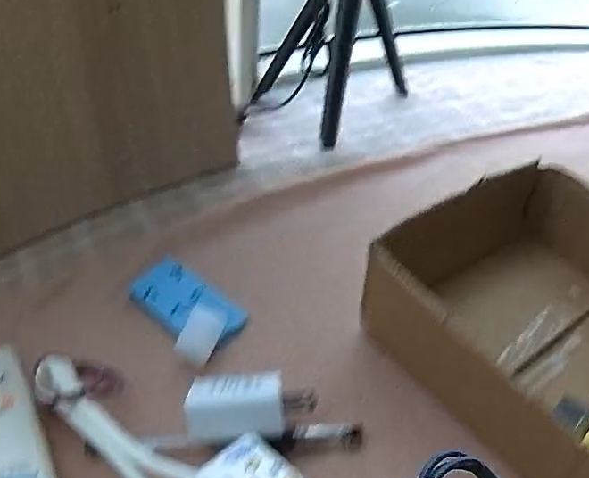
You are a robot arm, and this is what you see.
Q: Which has more distance from the camera: the white charger near (x=236, y=403) or the blue pack near (x=187, y=292)?
A: the blue pack
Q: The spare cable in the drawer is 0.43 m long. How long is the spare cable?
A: 0.43 m
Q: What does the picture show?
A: A blurry view of an open cardboard box, a white plug charger, a blue item and other small things on a pinkish cloth, with black tripod-like legs behind.
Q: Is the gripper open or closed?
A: The gripper can't be clearly seen in the photo, so I can't tell.
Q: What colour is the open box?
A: Brown
Q: What's the as-the-crow-flies distance from point (x=392, y=202) to the blue pack near (x=187, y=292)? A rough figure will do.
A: 163 millimeters
